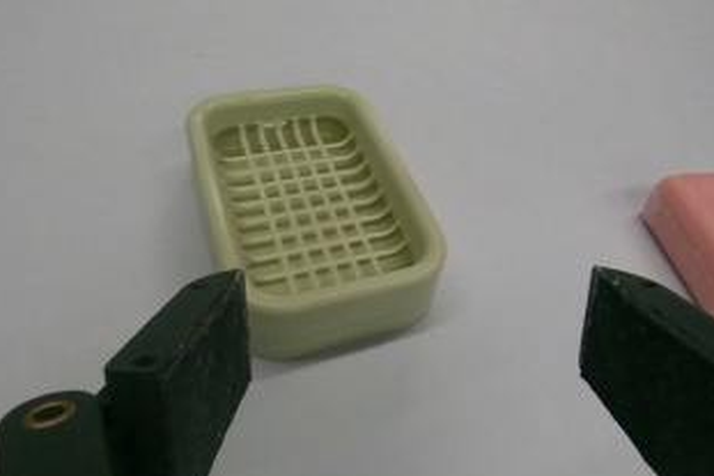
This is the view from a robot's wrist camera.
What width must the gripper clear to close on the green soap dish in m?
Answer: It measures about 0.086m.
